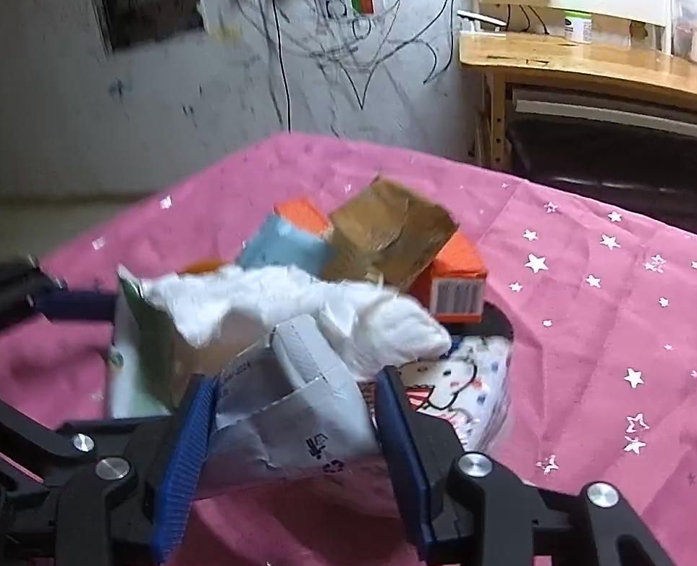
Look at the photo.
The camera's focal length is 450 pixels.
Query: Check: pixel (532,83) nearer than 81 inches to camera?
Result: Yes
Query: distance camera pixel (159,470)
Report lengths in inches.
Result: 2.9 inches
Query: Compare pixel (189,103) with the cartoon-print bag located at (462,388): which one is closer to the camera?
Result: The cartoon-print bag located at (462,388)
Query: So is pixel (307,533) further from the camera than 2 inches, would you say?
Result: Yes
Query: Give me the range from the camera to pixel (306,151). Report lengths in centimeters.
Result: 42.7 centimeters
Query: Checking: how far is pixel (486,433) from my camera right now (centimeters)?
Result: 12.8 centimeters
